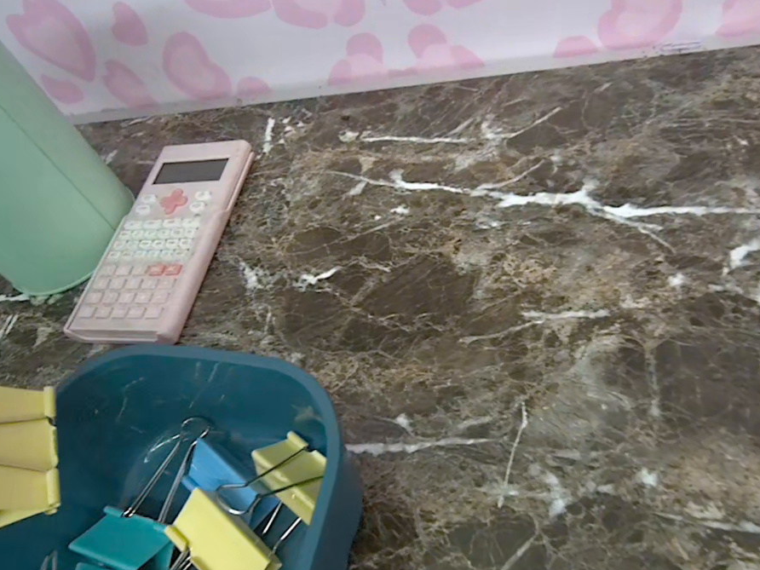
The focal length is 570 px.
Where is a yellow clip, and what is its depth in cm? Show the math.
Pixel: (233, 559)
Edge pixels: (196, 567), (243, 523)
Size in pixels = √((243 − 196)² + (567 − 523)²) = 64 px
Real size ≈ 2.9 cm
Distance = focal length × real size ÷ size in pixels = 570 × 2.9 ÷ 64 = 25.8 cm
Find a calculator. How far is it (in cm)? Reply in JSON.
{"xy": [142, 289], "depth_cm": 37.8}
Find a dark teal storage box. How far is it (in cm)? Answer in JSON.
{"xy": [131, 395], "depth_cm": 30.2}
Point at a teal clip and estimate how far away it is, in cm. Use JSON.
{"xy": [125, 541], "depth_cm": 28.4}
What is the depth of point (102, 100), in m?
0.559
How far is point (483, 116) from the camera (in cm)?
41.7
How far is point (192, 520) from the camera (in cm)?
27.4
